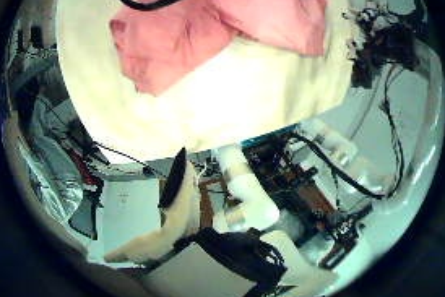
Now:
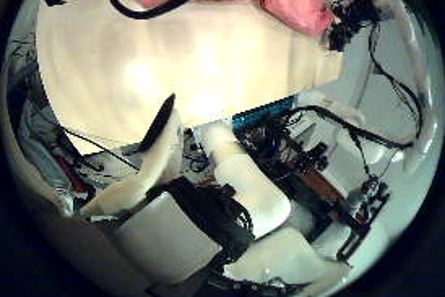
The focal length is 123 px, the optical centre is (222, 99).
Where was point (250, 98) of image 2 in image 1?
[259, 127]
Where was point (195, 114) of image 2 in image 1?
[215, 139]
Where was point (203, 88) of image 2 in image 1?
[224, 122]
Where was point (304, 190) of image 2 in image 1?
[297, 202]
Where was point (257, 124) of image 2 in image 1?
[262, 142]
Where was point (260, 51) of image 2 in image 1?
[271, 93]
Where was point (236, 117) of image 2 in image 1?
[244, 141]
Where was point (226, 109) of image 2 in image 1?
[238, 136]
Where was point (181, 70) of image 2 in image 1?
[208, 111]
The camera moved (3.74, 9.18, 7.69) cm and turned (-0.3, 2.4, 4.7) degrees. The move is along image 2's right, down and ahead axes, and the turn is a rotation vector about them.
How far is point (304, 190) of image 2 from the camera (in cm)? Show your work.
Match in image 1: (297, 202)
Lens distortion: too large to triangulate
Depth: about 51.8 cm
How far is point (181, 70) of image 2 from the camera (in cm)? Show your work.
Match in image 1: (208, 111)
Lens distortion: small
Corrected for the turn = (208, 111) rotated by (0.3, -2.4, -4.7) degrees = (204, 112)
Disparity in y = 112 - 70 = 42 px
Pixels from centre = 112 - 99 = 13 px
Depth = (focal length * move down - pixels from centre * move ahead) / disparity = (123 * 9.18 - 13 * 7.69) / 42 = (1129.14 - 99.97) / 42 = 1029.17 / 42 = 24.5 cm
